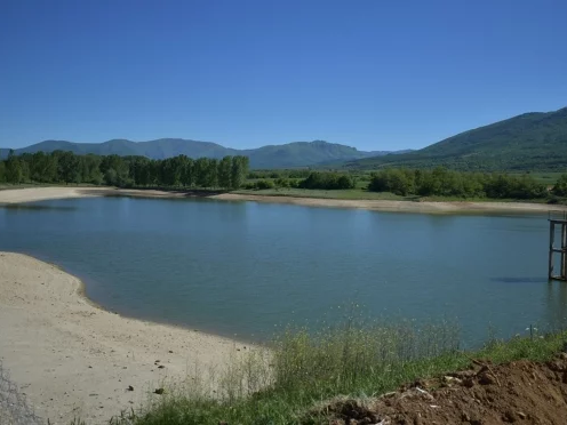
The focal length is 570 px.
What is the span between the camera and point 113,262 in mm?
26289

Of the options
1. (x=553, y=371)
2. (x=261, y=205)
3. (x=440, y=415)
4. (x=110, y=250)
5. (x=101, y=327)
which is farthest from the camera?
(x=261, y=205)

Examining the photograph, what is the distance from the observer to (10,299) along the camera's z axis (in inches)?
638

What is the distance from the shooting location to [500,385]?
5.57 metres

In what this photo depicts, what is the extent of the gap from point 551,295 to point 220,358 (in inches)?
554

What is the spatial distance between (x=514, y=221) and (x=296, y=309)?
4418 centimetres

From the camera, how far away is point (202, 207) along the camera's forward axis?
227ft

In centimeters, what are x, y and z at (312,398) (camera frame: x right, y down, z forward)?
(30, 194, 590)

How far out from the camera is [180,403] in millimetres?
6670

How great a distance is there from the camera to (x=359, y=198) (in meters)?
78.5

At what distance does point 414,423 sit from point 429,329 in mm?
8990

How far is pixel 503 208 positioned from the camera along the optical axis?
2816 inches

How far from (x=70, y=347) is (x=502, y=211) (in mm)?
64301

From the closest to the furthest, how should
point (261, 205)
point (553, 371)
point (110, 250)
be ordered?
point (553, 371) < point (110, 250) < point (261, 205)

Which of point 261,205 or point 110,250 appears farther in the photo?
point 261,205

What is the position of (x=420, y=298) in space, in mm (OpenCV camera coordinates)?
(4713, 2977, 19424)

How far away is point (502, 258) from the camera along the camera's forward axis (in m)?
30.2

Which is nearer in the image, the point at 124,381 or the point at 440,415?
the point at 440,415

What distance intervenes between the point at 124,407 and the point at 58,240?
88.9 feet

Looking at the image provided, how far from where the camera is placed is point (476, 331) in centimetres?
1478

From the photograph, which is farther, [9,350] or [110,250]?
[110,250]

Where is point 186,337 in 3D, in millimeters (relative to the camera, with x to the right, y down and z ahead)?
(-2350, 3052, 13909)

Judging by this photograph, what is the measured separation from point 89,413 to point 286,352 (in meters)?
2.94
